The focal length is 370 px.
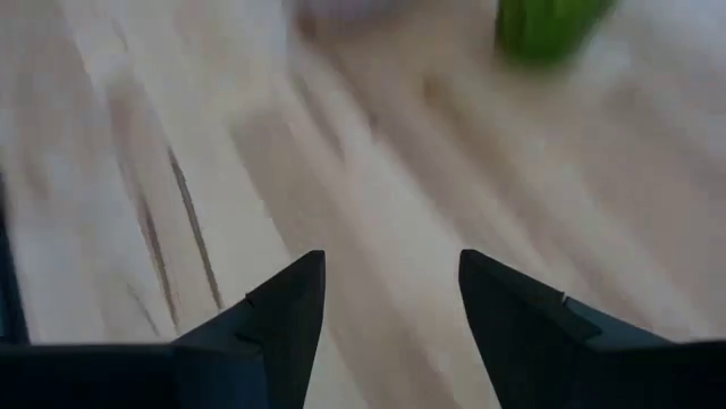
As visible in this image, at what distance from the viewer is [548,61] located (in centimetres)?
25.0

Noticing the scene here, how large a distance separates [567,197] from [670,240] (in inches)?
2.27

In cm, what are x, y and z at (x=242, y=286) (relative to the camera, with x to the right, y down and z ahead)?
(-8.0, 5.3, 24.4)

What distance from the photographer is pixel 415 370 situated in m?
0.209

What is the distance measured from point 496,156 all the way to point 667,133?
10.3 centimetres

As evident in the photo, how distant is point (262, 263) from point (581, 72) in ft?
0.826

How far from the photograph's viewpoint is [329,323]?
22.7 cm

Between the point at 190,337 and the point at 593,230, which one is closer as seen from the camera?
the point at 190,337

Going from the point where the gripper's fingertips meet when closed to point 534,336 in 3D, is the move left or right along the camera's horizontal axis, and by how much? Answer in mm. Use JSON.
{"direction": "right", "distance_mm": 22}

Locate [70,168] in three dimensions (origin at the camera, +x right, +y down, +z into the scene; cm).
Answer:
(-24.2, -3.1, 30.3)

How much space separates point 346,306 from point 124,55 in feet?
1.011

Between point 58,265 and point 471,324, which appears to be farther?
point 58,265

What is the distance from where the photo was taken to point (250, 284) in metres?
0.243

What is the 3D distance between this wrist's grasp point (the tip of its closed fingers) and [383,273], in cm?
12.3

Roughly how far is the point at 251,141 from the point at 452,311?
0.613 ft

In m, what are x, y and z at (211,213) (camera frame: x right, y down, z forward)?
(-0.109, 0.005, 0.266)

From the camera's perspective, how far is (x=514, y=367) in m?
0.077

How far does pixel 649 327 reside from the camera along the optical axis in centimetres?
19.4

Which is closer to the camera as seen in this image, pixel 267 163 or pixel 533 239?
pixel 533 239

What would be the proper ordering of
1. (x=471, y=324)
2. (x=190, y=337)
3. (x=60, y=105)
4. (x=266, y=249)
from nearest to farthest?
(x=190, y=337) → (x=471, y=324) → (x=266, y=249) → (x=60, y=105)

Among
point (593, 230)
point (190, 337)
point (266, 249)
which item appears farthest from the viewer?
point (266, 249)

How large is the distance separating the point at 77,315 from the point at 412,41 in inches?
12.43

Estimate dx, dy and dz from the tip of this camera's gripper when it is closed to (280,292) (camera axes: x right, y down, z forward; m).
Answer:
(-0.028, -0.001, -0.033)

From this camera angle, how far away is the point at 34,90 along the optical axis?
0.341m

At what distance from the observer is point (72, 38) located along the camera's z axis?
1.167 ft

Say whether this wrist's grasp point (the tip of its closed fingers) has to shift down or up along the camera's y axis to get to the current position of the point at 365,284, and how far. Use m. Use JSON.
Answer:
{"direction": "down", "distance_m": 0.030}

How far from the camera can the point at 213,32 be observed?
0.324 metres
